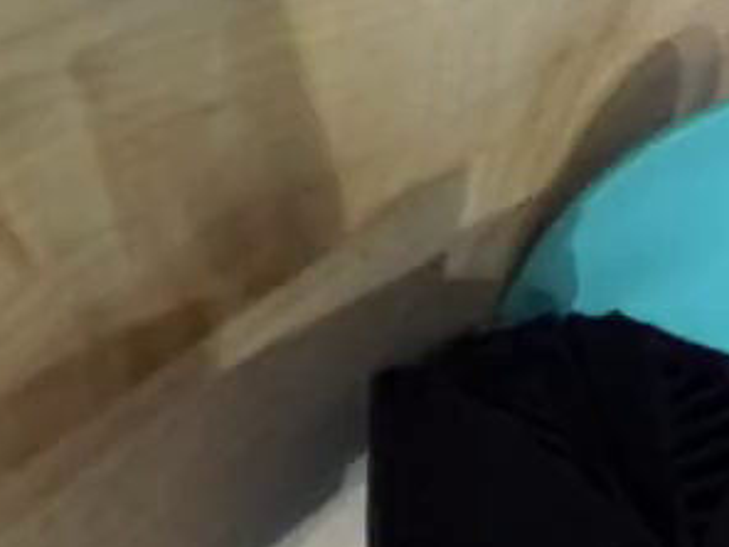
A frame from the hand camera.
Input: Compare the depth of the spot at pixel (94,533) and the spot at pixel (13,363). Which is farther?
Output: The spot at pixel (94,533) is further.
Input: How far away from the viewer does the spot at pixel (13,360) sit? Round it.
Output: Looks like 9 centimeters.
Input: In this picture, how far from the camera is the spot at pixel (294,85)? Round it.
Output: Depth: 11 centimeters.
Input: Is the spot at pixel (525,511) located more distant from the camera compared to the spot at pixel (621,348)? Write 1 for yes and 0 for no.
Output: 0
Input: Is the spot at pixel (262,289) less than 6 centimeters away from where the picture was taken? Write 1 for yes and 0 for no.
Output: 0
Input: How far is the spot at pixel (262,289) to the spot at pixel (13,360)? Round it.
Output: About 4 centimeters, straight-line.
